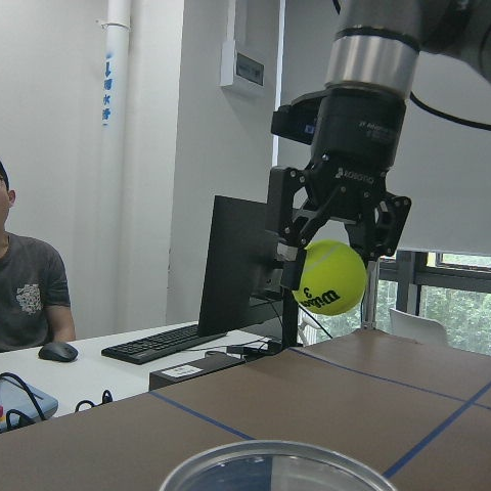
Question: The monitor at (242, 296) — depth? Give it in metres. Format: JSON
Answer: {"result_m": 1.183}

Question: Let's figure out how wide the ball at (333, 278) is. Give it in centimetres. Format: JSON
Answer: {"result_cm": 5.5}

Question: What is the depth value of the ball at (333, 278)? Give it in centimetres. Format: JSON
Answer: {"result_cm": 39.9}

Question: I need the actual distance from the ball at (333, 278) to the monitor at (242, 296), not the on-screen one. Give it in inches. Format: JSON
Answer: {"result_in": 31.3}

